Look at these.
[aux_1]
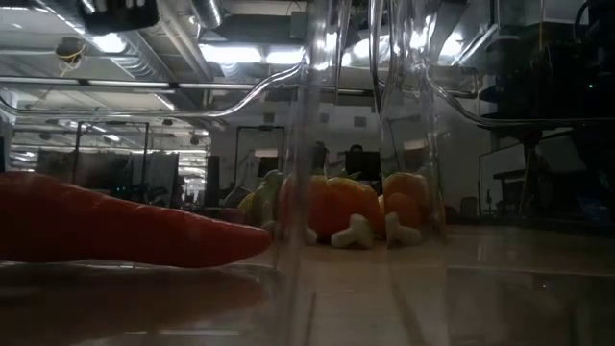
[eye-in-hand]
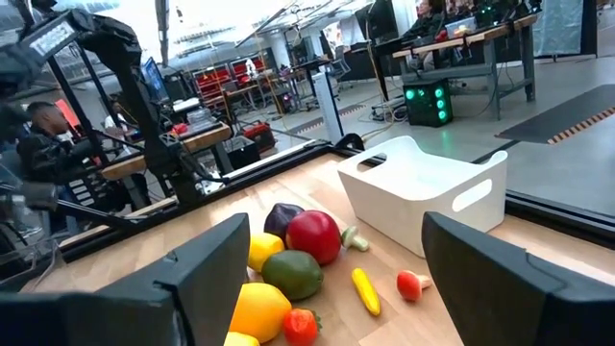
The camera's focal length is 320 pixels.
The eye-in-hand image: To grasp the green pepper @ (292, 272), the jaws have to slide left.
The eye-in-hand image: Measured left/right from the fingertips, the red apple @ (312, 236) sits 0.4 cm left.
